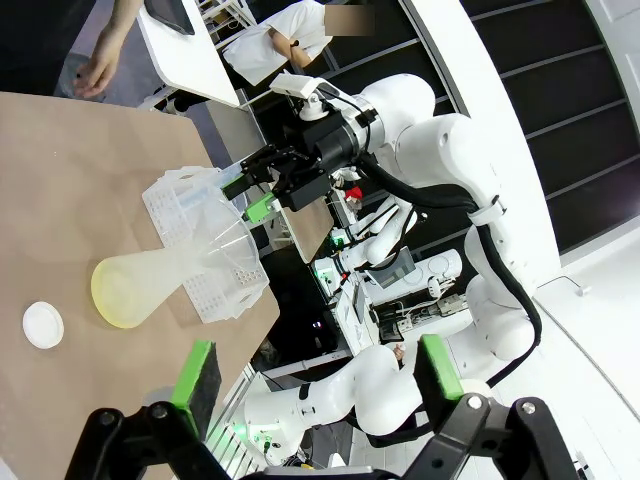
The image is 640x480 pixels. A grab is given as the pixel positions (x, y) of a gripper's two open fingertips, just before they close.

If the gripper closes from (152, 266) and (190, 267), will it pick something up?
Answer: No

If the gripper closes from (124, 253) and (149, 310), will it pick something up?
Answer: No

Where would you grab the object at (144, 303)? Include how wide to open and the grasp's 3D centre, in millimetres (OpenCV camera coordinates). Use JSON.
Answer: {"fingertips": [[157, 243], [179, 293]], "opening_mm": 62, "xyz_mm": [-170, 24, 388]}

